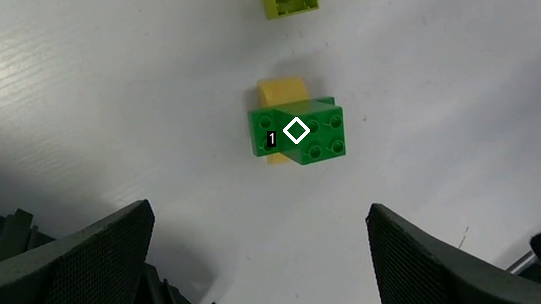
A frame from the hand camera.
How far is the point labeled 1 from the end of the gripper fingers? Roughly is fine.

around 108 millimeters

